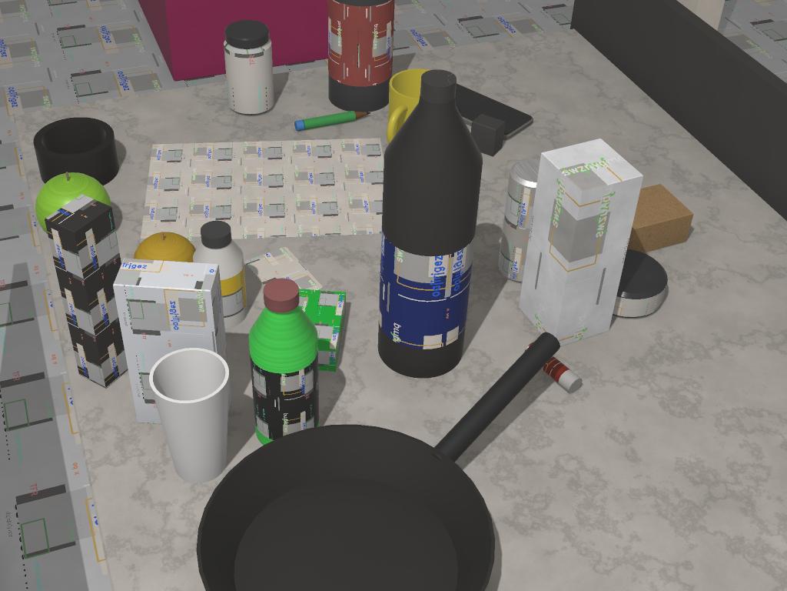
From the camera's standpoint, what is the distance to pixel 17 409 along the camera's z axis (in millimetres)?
2204

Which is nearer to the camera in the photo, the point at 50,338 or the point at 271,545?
the point at 271,545

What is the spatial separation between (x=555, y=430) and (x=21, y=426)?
1494 mm

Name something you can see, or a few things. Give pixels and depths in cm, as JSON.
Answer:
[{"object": "bottle", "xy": [283, 365], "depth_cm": 89.7}, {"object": "cup", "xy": [196, 419], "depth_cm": 87.5}]

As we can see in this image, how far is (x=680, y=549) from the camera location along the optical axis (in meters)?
0.901

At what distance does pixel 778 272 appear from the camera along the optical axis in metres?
1.201

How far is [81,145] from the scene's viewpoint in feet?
4.368

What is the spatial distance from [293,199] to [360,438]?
428 millimetres

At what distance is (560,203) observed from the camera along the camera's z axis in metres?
1.002

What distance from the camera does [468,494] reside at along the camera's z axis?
35.07 inches

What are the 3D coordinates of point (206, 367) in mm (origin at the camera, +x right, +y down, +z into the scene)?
(-163, 63, 916)

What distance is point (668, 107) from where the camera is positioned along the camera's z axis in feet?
4.800

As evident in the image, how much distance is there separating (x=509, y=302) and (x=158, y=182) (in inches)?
18.38

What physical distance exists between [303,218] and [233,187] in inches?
4.27

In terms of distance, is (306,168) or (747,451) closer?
(747,451)

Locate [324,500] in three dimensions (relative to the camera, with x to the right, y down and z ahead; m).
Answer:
(-0.061, 0.180, 0.924)

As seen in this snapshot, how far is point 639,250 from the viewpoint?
47.73 inches

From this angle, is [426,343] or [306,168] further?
[306,168]
